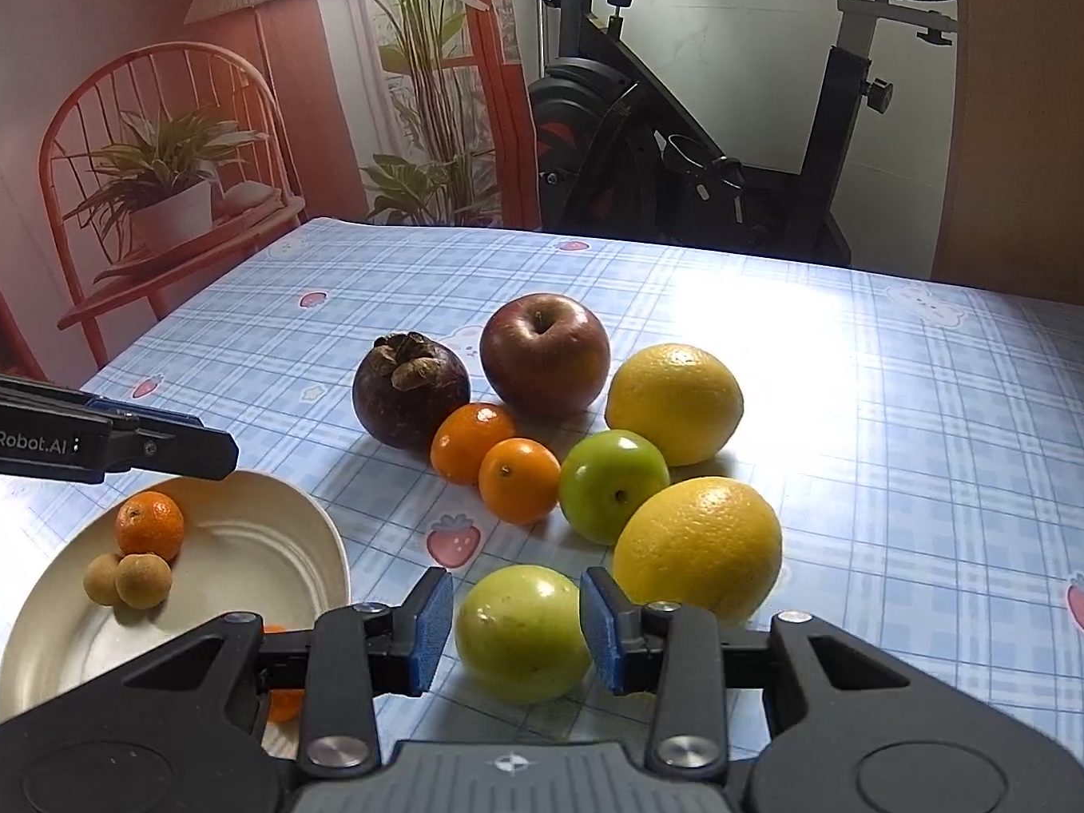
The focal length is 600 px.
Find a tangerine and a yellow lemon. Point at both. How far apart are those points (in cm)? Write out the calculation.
Tangerine: pixel (465, 438), depth ≈ 26.8 cm
Yellow lemon: pixel (673, 394), depth ≈ 24.4 cm
Gap across the image ≈ 9.1 cm
Depth gap = 26.8 - 24.4 = 2.4 cm
Total distance = √(gap across the image² + depth gap²) = √(9.1² + 2.4²) = 9.4 cm
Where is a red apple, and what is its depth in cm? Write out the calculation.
Location: (545, 347)
Opposite edges: (480, 355), (609, 355)
Size in the image = 609 - 480 = 129 px
Real size ≈ 6.4 cm
Depth = focal length × real size / size in the image = 600 × 6.4 / 129 = 29.8 cm
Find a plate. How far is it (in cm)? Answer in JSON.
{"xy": [260, 546], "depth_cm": 26.7}
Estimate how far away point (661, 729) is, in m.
0.062
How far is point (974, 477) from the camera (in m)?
0.231
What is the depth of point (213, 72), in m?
0.723
